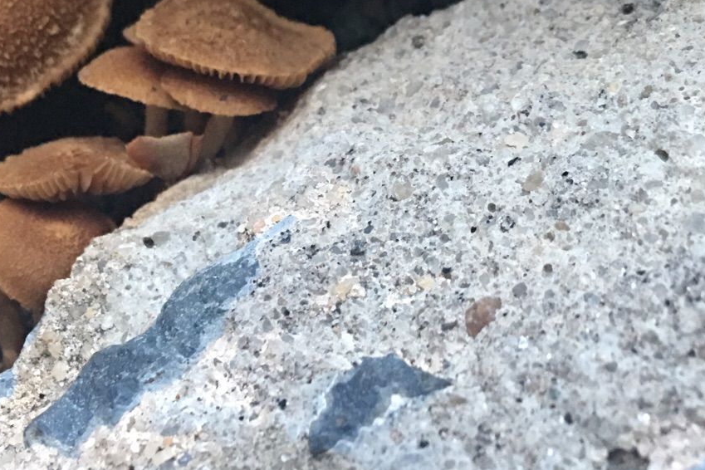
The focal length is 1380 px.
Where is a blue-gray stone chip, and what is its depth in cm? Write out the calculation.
Pixel: (148, 350)
Opposite edges: (31, 443), (287, 227)
Size in pixels = sqrt((287 - 31)^2 + (443 - 227)^2) = 335 px
True size ≈ 2.5 cm
Distance = focal length * true size / size in pixels = 1380 * 2.5 / 335 = 10.3 cm
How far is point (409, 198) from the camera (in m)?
0.108
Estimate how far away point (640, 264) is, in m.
0.097
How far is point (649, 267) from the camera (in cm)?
9.7
